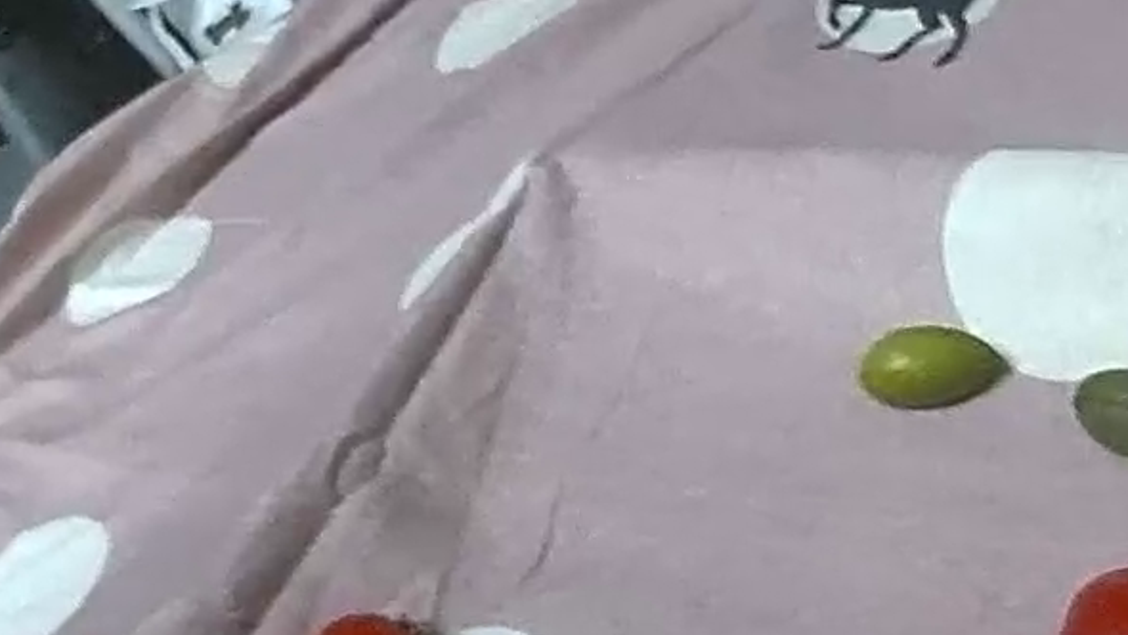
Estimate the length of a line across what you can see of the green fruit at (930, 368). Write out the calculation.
Actual size ≈ 3.6 cm
Edges: (859, 368), (1008, 368)
Size in pixels = 1008 − 859 = 149 px
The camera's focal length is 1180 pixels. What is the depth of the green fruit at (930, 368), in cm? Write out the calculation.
Distance = focal length × actual size / size in pixels = 1180 × 3.6 / 149 = 28.5 cm
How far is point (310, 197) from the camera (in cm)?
45.4
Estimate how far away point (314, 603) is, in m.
0.279
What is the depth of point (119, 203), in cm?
49.4
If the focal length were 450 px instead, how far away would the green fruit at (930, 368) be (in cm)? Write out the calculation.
Distance = focal length × actual size / size in pixels = 450 × 3.6 / 149 = 10.9 cm
